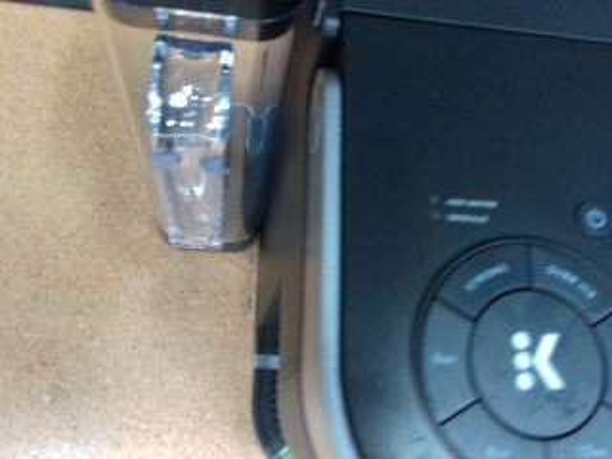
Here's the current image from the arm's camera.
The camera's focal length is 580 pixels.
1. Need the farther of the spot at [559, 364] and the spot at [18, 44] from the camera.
The spot at [18, 44].
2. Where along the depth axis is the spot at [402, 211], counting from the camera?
The depth is 16.8 centimetres.
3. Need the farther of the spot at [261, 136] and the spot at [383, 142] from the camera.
The spot at [261, 136] lies farther out.
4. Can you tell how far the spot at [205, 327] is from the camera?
It's about 45.2 centimetres away.
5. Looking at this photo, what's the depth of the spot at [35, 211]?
Maybe 46.0 centimetres.
